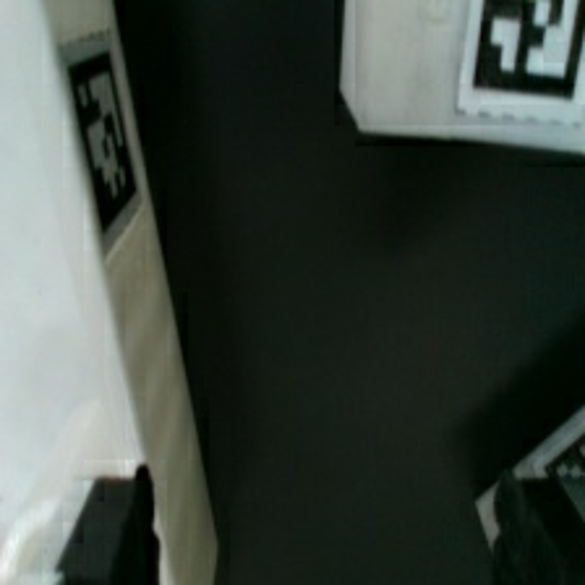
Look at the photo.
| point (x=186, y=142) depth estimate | 0.11 m |
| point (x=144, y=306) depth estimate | 0.10 m |
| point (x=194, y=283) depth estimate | 0.12 m |
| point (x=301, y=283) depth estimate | 0.12 m |
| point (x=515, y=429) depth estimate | 0.13 m |
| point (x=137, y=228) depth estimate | 0.10 m |
